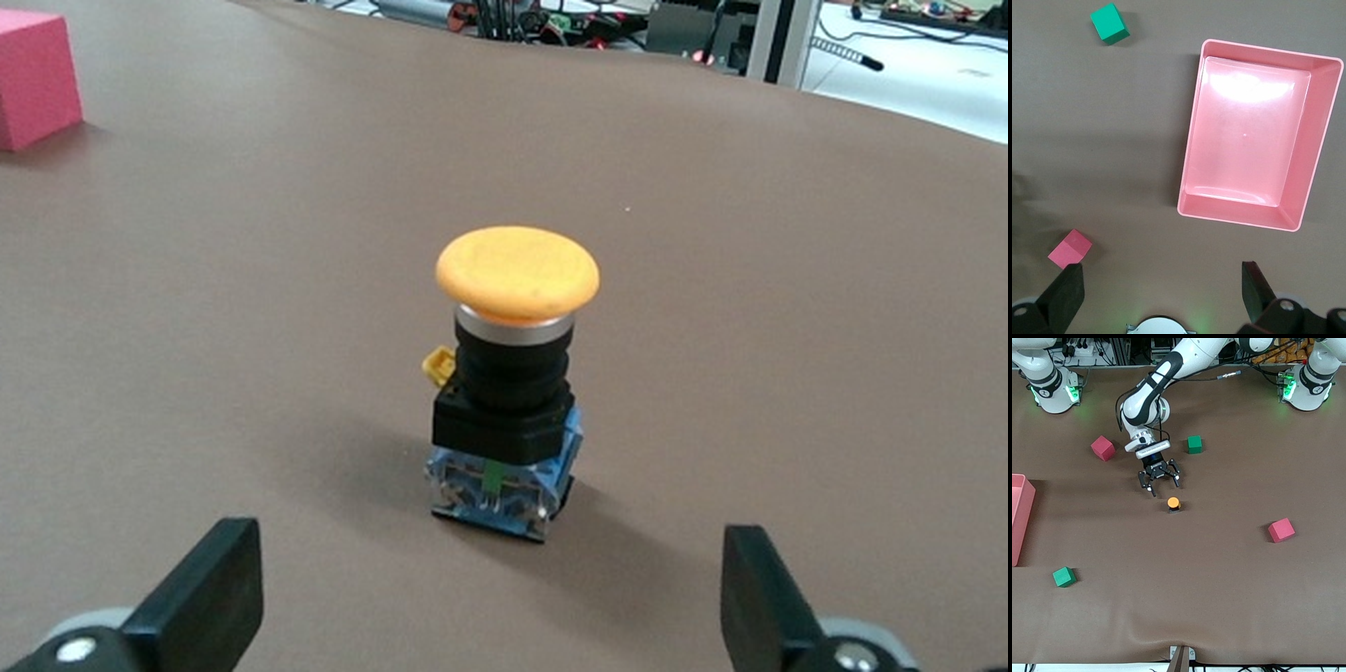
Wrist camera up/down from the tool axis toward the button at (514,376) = up
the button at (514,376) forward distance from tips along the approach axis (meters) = 0.022
